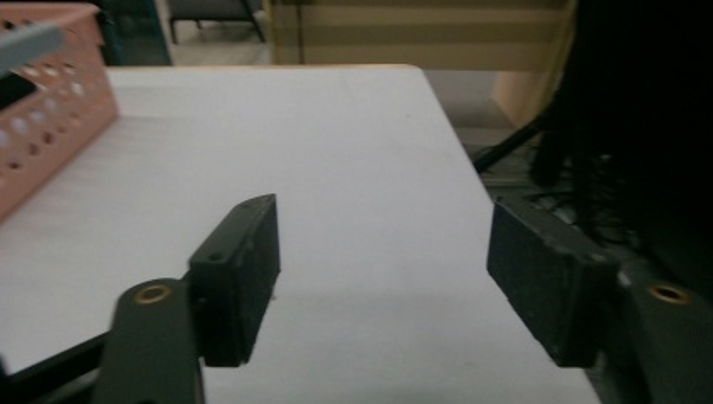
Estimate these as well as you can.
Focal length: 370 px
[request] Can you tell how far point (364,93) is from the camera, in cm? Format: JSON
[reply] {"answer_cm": 35.1}
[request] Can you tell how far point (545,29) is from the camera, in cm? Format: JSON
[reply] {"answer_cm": 142.4}
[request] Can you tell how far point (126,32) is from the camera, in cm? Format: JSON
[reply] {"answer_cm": 153.5}
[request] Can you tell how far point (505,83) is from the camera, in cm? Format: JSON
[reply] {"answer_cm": 191.8}
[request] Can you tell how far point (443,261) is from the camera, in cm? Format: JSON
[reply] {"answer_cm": 17.6}
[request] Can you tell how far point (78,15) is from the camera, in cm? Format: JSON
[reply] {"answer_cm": 24.3}
